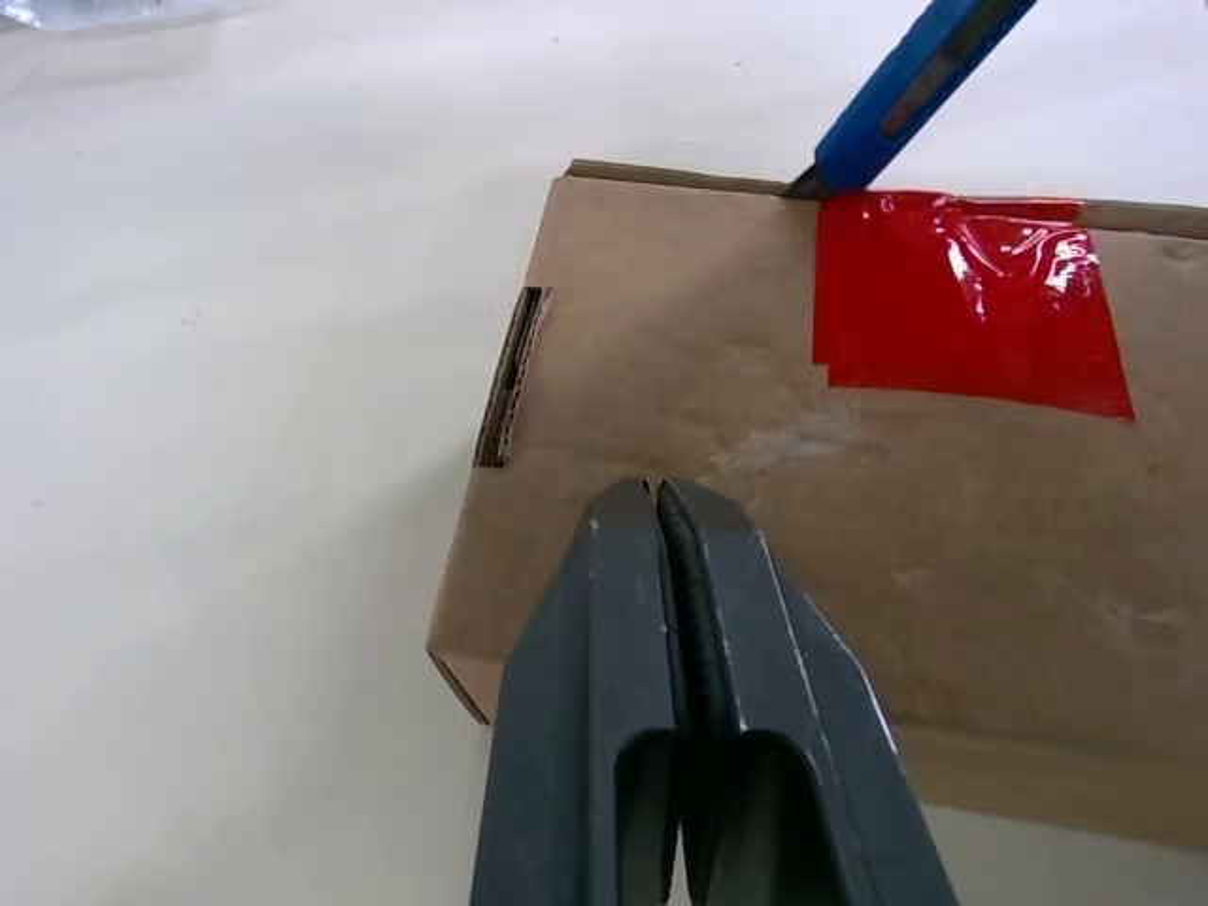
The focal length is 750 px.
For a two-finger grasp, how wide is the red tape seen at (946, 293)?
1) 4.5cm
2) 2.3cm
1
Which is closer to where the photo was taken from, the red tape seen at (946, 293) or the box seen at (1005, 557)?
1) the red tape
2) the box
2
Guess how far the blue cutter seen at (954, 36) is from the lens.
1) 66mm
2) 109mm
2
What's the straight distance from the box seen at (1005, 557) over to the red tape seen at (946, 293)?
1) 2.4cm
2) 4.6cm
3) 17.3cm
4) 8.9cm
2
